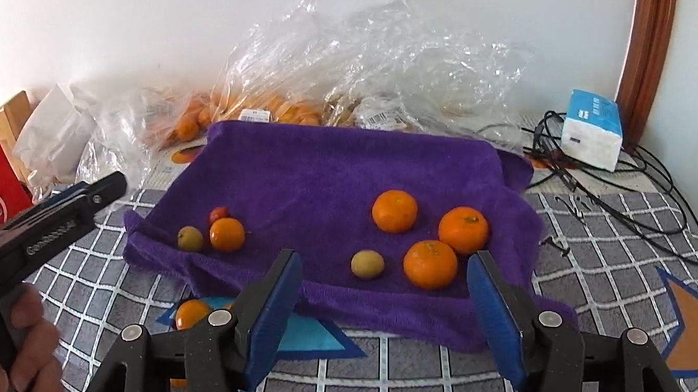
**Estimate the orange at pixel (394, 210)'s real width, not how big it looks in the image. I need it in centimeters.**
It measures about 4.0 cm.

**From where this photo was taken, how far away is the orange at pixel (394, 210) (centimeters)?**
That's 27.4 cm.

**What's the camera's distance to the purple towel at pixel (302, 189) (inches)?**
I'd estimate 13.1 in.

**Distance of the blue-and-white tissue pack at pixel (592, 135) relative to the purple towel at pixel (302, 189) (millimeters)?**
About 370 mm.

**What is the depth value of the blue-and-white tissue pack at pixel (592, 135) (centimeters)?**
It's 35.7 cm away.

